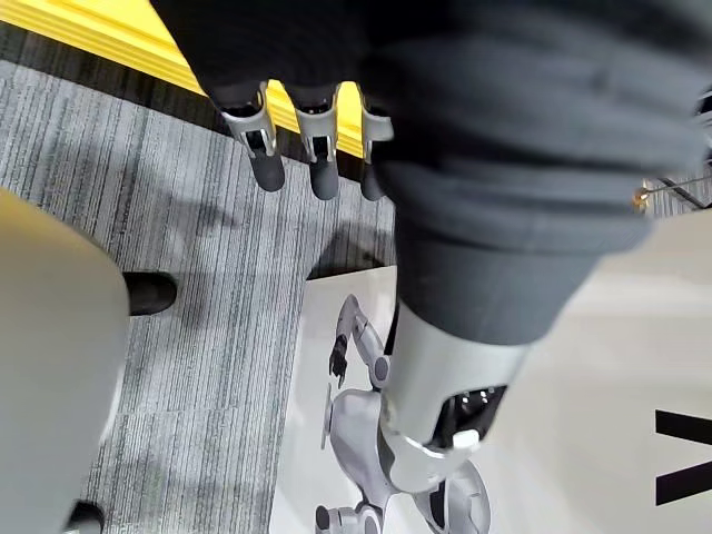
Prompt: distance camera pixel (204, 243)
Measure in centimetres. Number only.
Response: 56.8

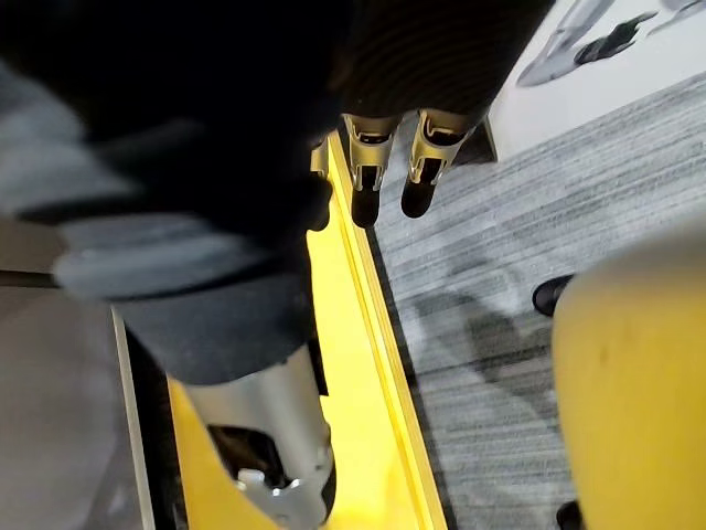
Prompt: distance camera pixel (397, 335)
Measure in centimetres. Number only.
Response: 62.7

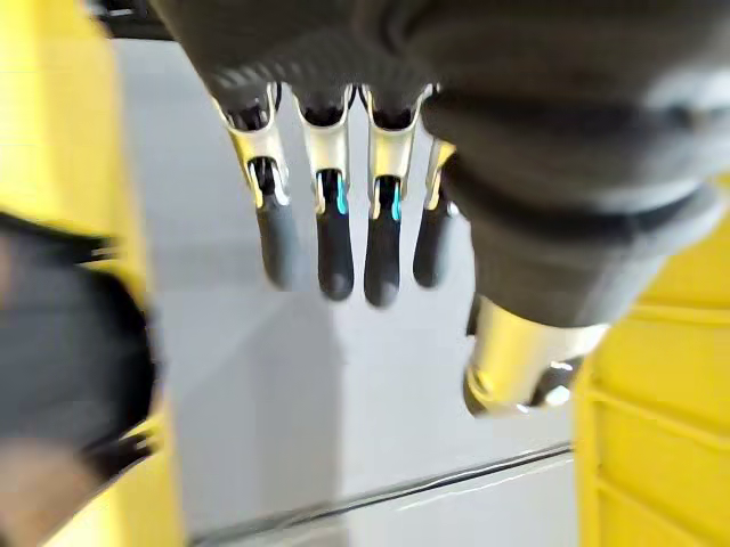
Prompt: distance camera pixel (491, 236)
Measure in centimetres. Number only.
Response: 7.3

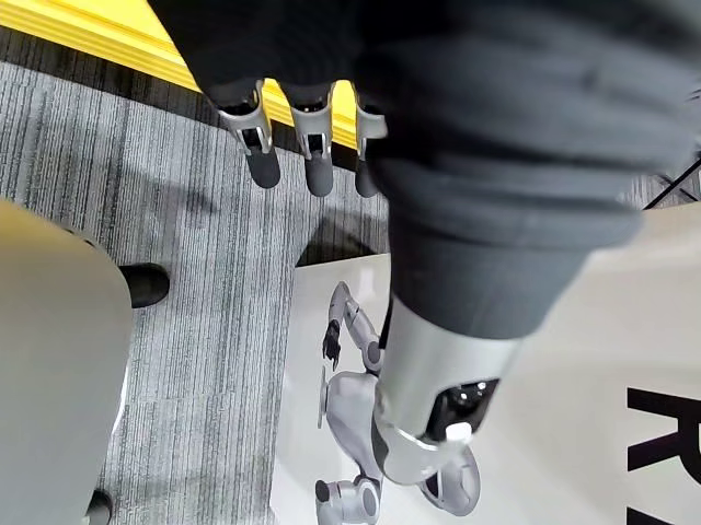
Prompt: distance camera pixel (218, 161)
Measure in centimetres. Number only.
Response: 60.0

